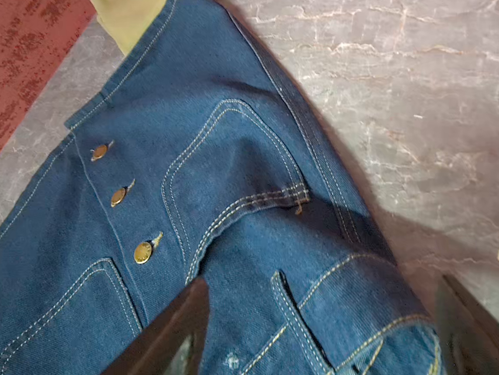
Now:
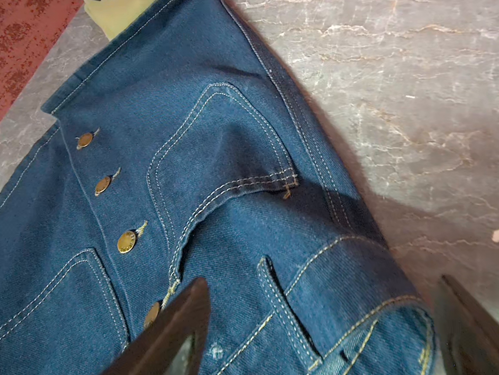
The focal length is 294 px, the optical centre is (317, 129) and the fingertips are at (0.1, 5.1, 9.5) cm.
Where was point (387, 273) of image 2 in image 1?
[398, 292]
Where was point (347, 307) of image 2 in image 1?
[360, 323]
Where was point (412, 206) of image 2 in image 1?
[421, 223]
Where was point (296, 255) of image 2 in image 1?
[309, 271]
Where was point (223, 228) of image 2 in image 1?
[237, 242]
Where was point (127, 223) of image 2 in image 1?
[143, 234]
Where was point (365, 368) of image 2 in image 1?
out of view
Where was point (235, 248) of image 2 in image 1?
[250, 261]
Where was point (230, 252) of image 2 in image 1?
[245, 265]
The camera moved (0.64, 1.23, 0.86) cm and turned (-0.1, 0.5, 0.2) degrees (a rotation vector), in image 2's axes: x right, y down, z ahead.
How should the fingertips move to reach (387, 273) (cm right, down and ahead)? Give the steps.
Match in image 1: (398, 292)
Lens distortion: small, but non-square pixels can throw off triangulation
Depth ≈ 14.3 cm
Right of the camera ≈ 3.4 cm
Down from the camera ≈ 6.5 cm
Offset = (right, down, depth) - fingertips = (3.4, 6.5, 14.3) - (0.1, 5.1, 9.5) = (3.3, 1.4, 4.8) cm
If I closed now, would that point be between the fingertips? no
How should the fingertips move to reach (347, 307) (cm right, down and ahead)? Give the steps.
Match in image 1: (360, 323)
Lens distortion: small, but non-square pixels can throw off triangulation
Depth ≈ 13.7 cm
Right of the camera ≈ 1.4 cm
Down from the camera ≈ 7.7 cm
Offset = (right, down, depth) - fingertips = (1.4, 7.7, 13.7) - (0.1, 5.1, 9.5) = (1.3, 2.6, 4.2) cm
If I closed now, would that point be between the fingertips? no
